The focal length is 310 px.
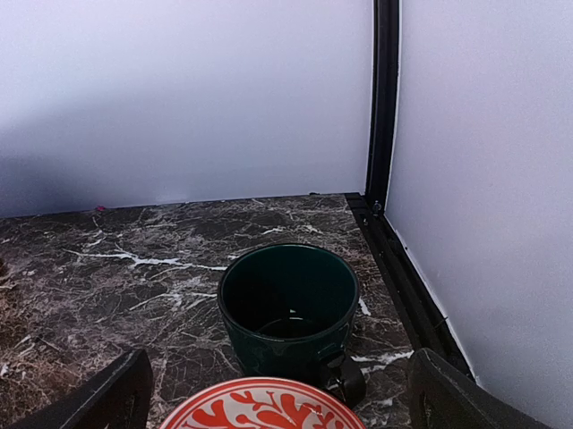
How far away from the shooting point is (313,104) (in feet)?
1.444

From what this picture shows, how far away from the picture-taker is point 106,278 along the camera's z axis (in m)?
0.320

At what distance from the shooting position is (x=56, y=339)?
23.6 cm

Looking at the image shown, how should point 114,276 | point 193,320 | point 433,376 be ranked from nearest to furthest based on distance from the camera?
point 433,376 → point 193,320 → point 114,276

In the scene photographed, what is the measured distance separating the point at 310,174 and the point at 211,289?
26.4 cm

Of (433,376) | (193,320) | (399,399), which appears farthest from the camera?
(193,320)

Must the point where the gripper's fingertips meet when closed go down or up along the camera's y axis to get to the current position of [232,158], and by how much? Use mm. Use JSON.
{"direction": "up", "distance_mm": 141}

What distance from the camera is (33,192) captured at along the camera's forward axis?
0.471m

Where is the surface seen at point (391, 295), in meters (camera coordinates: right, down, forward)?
(0.114, 0.080, 0.286)

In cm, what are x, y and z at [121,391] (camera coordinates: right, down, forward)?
(-4.7, 5.3, 7.3)

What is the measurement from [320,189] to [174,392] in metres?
0.384

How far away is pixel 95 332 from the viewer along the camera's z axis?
250 millimetres

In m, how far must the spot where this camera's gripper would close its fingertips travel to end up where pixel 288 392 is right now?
0.078

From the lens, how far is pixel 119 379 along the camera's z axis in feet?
0.239

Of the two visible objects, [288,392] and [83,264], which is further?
[83,264]

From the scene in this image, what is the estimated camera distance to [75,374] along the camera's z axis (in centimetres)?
20.6

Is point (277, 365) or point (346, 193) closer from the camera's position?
point (277, 365)

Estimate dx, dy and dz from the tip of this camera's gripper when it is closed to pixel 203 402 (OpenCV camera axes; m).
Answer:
(-0.042, 0.054, 0.054)

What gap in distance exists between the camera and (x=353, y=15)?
377mm

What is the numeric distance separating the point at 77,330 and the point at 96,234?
0.189 m

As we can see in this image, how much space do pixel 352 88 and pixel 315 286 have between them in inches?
13.05

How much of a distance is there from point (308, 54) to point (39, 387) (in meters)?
0.516

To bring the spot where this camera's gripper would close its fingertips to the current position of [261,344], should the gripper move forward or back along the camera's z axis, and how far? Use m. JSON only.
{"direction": "forward", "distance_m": 0.064}

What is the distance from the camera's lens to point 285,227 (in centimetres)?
40.2

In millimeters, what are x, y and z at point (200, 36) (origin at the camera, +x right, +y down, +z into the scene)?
(-112, -258, 381)

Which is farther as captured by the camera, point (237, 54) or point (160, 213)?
point (160, 213)

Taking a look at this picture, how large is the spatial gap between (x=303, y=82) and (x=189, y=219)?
260 mm
